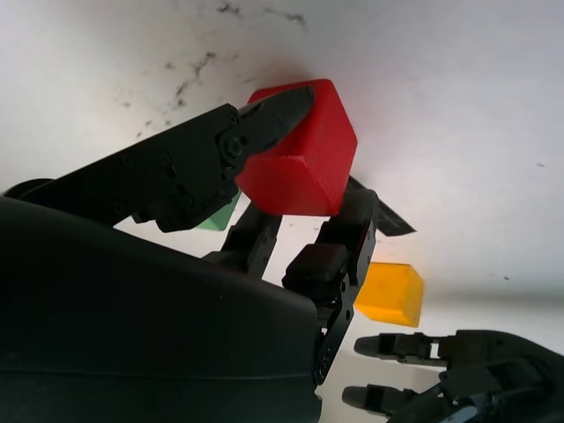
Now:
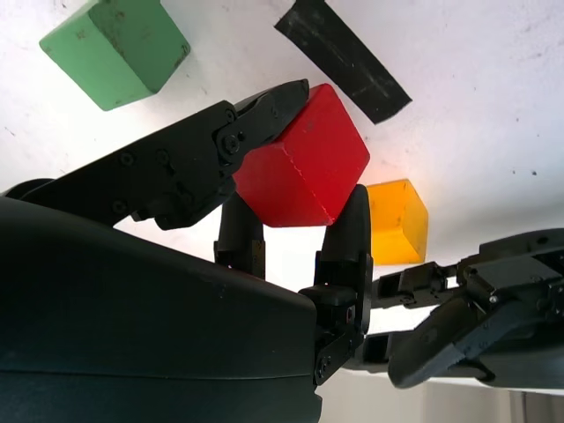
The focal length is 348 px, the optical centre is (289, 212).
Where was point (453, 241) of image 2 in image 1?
[443, 299]
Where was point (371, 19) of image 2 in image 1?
[389, 193]
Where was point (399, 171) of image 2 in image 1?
[403, 260]
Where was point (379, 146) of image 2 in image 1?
[389, 246]
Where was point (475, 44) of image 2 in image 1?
[463, 217]
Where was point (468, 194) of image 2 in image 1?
[456, 279]
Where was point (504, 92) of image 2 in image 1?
[484, 240]
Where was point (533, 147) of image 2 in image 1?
[505, 266]
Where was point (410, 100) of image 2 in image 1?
[414, 230]
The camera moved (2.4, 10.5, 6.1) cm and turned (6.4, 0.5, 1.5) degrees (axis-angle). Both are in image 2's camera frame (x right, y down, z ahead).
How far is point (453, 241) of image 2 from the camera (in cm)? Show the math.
Same point in image 1: (443, 299)
Lens distortion: small
Without the rotation = (443, 299) rotated by (-6.4, -0.5, -1.5) degrees = (447, 337)
Parallax in y = 337 - 241 = 96 px
Pixels from centre = 337 - 212 = 125 px
Depth = (focal length * move down - pixels from centre * move ahead) / parallax = (348 * 10.5 - 125 * 6.1) / 96 = (3654 - 762.5) / 96 = 2891.5 / 96 = 30.1 cm
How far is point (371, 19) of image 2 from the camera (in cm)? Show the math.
Same point in image 1: (389, 193)
Lens distortion: small
Without the rotation = (389, 193) rotated by (-6.4, -0.5, -1.5) degrees = (386, 229)
Parallax in y = 229 - 19 = 210 px
Pixels from centre = 229 - 212 = 17 px
Depth = (focal length * move down - pixels from centre * move ahead) / parallax = (348 * 10.5 - 17 * 6.1) / 210 = (3654 - 103.7) / 210 = 3550.3 / 210 = 16.9 cm
